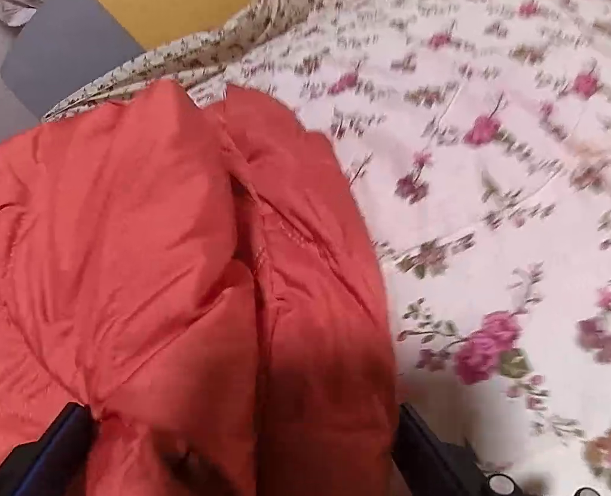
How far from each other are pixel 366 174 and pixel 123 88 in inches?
32.14

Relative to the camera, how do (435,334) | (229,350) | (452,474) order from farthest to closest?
(435,334)
(229,350)
(452,474)

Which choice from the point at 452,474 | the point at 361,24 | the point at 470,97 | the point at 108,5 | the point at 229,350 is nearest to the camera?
the point at 452,474

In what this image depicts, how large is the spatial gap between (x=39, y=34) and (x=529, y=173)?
1.094 metres

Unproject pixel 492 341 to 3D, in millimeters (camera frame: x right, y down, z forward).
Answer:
(74, 32, 127)

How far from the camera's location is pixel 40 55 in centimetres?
70.5

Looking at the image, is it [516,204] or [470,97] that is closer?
[516,204]

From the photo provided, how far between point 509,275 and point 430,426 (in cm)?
7.0

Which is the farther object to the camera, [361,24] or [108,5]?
[108,5]

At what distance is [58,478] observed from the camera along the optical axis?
0.210 ft

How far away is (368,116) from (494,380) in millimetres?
174

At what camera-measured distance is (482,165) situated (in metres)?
0.173

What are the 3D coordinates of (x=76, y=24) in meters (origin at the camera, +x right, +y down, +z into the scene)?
(-0.532, -0.610, 0.679)

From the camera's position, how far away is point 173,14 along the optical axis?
2.345 ft

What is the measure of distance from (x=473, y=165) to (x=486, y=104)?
5.4 cm

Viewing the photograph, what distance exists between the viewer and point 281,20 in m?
0.713

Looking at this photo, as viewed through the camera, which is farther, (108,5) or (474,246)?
(108,5)

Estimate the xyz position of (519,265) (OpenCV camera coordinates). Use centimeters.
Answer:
(9.3, 0.3, 13.9)

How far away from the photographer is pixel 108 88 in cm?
76.1

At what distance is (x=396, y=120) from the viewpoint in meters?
0.216

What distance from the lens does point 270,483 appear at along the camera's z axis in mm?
92

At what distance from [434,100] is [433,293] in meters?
0.132

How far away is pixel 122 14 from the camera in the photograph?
691 mm
